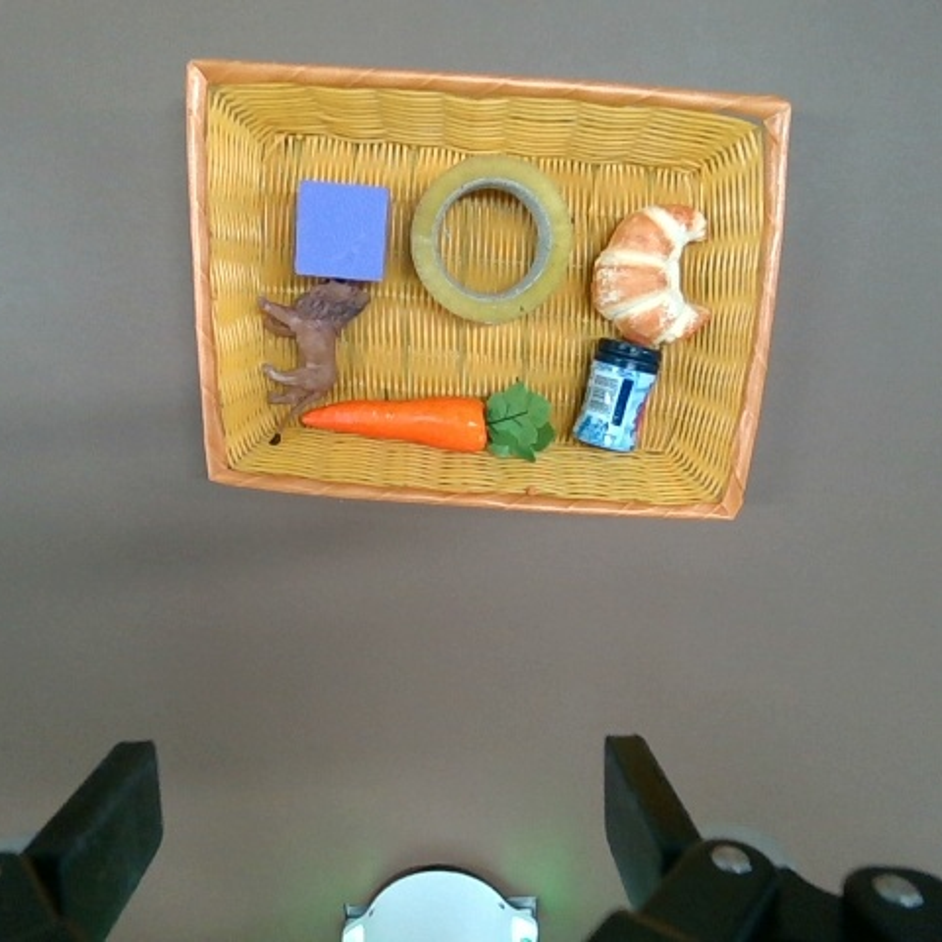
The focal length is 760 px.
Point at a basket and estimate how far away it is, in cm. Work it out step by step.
Location: (623, 148)
Edge pixels: (194, 271), (772, 310)
Apparent size = √((772 - 194)² + (310 - 271)²) = 579 px
Actual size ≈ 39.7 cm
Distance = focal length × actual size / apparent size = 760 × 39.7 / 579 = 52.1 cm
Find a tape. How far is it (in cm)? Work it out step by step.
Location: (505, 175)
Edge pixels: (424, 284), (559, 194)
Apparent size = √((559 - 424)² + (284 - 194)²) = 162 px
Actual size ≈ 11.3 cm
Distance = focal length × actual size / apparent size = 760 × 11.3 / 162 = 53.0 cm
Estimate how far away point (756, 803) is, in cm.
69.2
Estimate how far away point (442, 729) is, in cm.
67.6
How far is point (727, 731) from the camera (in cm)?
67.4
